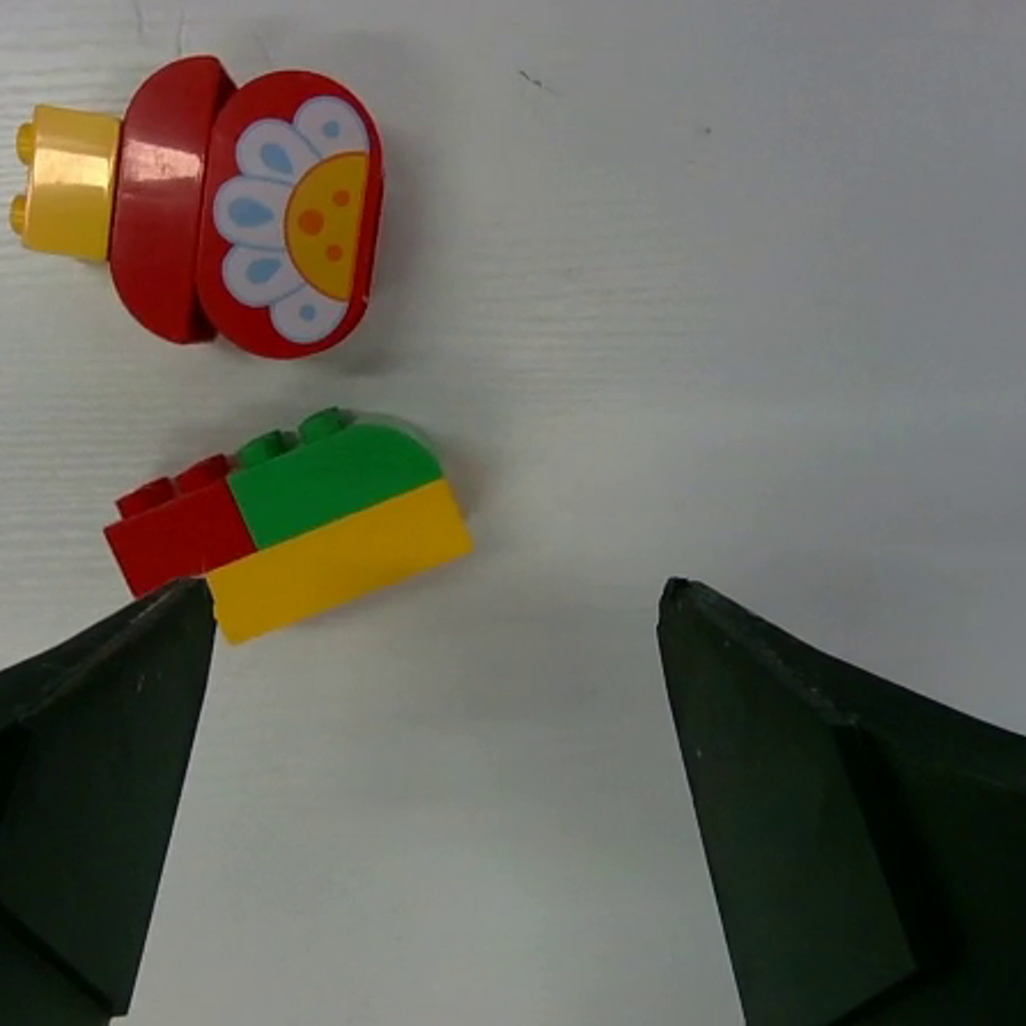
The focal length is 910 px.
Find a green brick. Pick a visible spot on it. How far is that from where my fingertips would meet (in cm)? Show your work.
Where the fingertips would meet: at (431, 598), depth ≈ 14.9 cm
Green brick: at (343, 464), depth ≈ 20.9 cm
Forward = object depth − fingertip depth = 20.9 − 14.9 = 6.0 cm
Right of the fingertips ≈ -2.0 cm
Down from the fingertips ≈ -2.2 cm
Straight-line distance = √(forward² + right² + down²) = √(6.0² + (-2.0)² + (-2.2)²) = 6.7 cm
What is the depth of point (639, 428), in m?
0.240
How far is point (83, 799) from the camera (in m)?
0.098
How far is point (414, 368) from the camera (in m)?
0.236
